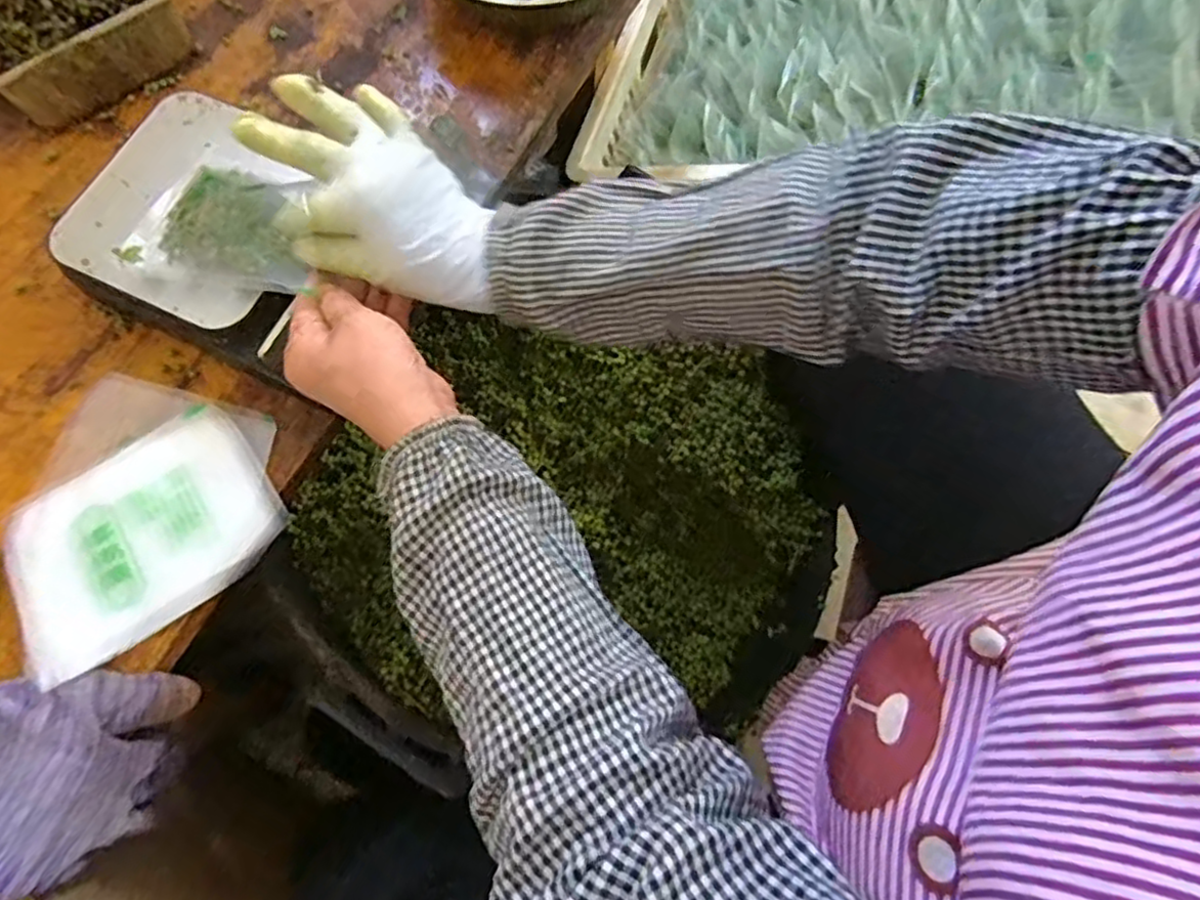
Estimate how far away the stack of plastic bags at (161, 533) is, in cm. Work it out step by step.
Edges: (115, 375), (115, 659)
Real size ≈ 16.7 cm
Apparent size = 659 − 375 = 284 px
Focal length ≈ 690 px
Depth = focal length × real size ÷ apparent size = 690 × 16.7 ÷ 284 = 40.6 cm
